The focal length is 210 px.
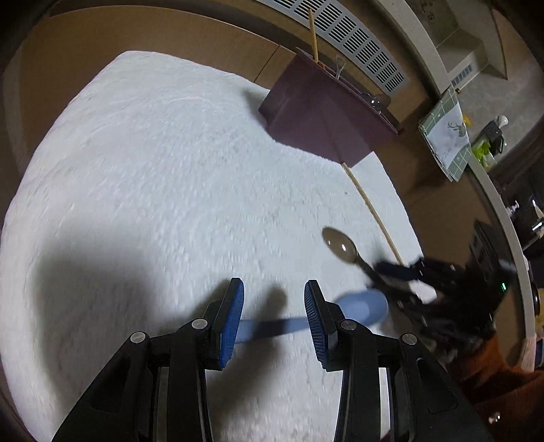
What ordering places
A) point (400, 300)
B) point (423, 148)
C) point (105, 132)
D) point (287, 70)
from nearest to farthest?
1. point (105, 132)
2. point (400, 300)
3. point (287, 70)
4. point (423, 148)

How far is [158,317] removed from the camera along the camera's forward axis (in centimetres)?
9.2

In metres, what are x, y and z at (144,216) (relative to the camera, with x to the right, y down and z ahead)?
(-0.079, -0.009, 0.112)

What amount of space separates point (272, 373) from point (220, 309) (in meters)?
0.062

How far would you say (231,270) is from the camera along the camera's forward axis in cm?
13.0

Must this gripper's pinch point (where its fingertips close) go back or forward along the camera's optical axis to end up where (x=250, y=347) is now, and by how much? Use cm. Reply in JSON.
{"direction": "back", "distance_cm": 1.9}

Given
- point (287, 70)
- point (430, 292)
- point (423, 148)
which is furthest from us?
point (423, 148)

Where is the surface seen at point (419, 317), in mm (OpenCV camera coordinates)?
(144, 86, 156)

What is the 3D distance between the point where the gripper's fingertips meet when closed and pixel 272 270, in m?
0.018

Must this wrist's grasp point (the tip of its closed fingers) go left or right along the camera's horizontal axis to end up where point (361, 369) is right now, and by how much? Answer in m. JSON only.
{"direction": "right", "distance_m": 0.030}

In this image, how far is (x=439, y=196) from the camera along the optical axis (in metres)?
0.696

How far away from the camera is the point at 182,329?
7.2 cm

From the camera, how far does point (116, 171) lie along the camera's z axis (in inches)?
4.33

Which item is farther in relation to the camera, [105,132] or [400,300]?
[400,300]

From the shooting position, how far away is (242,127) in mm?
212

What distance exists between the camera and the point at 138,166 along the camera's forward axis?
122 millimetres

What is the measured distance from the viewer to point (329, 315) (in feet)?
0.281

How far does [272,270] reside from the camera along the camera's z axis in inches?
5.80

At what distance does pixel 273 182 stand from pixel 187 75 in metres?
0.200

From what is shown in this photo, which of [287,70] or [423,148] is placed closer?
[287,70]

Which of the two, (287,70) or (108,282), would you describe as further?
(287,70)

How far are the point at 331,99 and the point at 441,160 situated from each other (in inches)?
27.46

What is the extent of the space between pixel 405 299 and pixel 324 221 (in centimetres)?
12.2

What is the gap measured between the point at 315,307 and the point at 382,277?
0.174 metres

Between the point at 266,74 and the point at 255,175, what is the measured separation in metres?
0.253

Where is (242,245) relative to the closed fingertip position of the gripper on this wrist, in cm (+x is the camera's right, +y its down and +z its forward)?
(-2.1, -2.4, 1.3)

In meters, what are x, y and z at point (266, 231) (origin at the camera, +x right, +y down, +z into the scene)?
(-0.005, 0.001, 0.161)
